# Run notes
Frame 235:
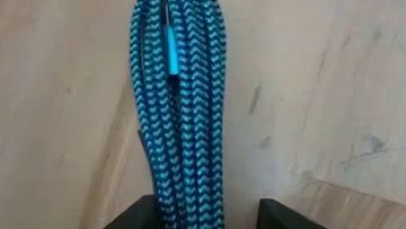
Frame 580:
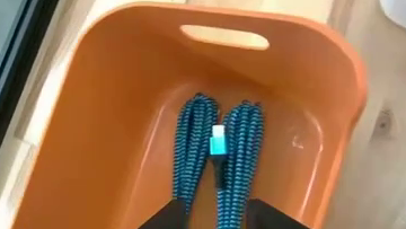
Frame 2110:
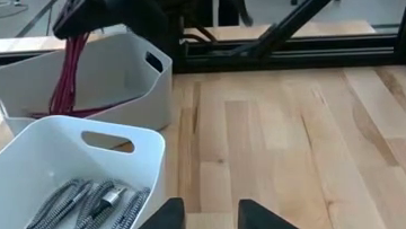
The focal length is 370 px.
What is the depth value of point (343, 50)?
About 580 mm.
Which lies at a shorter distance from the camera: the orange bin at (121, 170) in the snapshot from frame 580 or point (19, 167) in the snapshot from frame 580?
The orange bin at (121, 170) in the snapshot from frame 580.
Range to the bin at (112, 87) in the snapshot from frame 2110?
About 526 mm.
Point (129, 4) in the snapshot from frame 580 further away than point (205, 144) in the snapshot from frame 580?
No.
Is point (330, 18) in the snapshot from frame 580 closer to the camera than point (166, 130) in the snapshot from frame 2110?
Yes.
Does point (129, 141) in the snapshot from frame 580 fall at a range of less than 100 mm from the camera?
No.
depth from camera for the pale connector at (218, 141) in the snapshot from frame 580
About 211 mm.
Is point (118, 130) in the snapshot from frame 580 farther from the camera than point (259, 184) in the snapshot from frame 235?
Yes.
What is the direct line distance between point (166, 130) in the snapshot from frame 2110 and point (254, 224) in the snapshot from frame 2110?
About 375 mm.
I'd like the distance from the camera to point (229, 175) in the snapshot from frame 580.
About 210 mm.
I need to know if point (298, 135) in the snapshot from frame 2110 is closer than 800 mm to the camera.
Yes.
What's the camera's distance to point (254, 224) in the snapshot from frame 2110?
About 85 mm.
